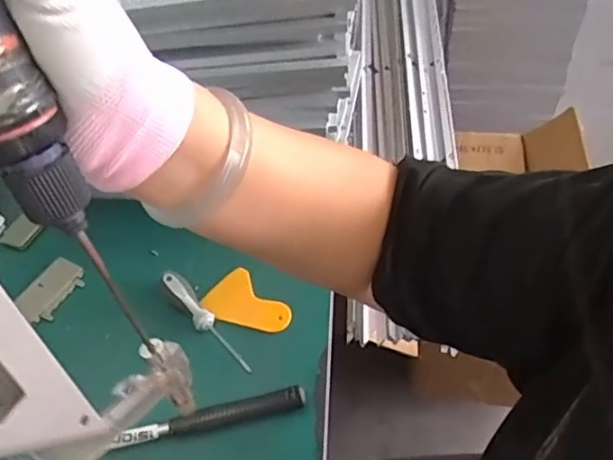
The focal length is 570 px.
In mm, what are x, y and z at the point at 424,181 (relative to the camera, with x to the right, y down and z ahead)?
(76, -31, 367)

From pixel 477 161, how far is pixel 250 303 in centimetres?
79.4

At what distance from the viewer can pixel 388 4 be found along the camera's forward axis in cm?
124.3

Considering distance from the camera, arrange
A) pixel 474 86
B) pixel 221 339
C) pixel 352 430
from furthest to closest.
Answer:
pixel 474 86
pixel 352 430
pixel 221 339

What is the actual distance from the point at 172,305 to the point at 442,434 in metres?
0.735

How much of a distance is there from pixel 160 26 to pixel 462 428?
0.934 meters

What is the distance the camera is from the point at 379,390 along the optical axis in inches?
51.92

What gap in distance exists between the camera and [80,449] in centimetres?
24.0

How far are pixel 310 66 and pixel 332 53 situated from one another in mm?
23

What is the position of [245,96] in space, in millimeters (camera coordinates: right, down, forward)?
(-60, -132, 567)

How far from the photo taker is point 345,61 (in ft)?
1.711

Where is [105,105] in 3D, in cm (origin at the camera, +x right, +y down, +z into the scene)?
(-7.9, -4.9, 22.5)

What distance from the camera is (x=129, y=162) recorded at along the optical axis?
25.7cm

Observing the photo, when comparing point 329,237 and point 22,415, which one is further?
point 329,237

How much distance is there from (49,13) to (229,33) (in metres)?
0.339

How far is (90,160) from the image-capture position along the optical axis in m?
0.246

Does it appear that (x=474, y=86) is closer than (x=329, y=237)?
No

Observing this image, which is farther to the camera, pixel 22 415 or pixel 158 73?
pixel 158 73

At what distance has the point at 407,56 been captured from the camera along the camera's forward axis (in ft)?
3.719

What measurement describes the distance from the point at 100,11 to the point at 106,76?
2.5 centimetres

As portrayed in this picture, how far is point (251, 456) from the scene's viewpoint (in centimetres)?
54.8

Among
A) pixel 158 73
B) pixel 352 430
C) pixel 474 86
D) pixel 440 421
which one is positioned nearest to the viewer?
pixel 158 73

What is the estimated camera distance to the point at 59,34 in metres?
0.200
